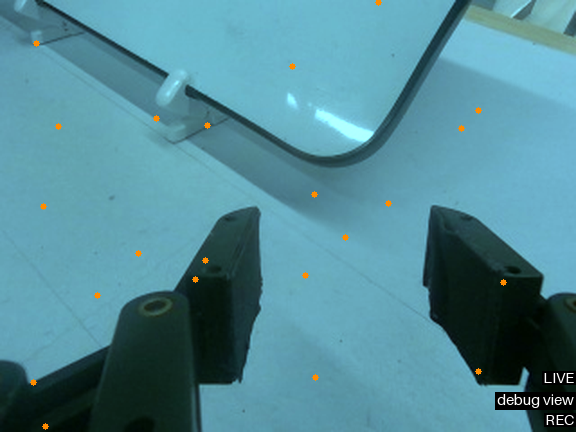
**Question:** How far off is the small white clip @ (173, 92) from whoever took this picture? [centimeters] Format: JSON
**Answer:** {"result_cm": 20.8}

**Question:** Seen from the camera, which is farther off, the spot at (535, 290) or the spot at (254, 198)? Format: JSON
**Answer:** {"result": "spot at (254, 198)"}

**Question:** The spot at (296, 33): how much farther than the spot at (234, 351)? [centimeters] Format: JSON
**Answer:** {"result_cm": 11.2}

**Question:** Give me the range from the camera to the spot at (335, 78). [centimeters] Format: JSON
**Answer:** {"result_cm": 17.7}

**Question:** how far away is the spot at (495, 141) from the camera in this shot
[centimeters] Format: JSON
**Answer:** {"result_cm": 23.7}

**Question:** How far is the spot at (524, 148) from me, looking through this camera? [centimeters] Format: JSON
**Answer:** {"result_cm": 23.4}

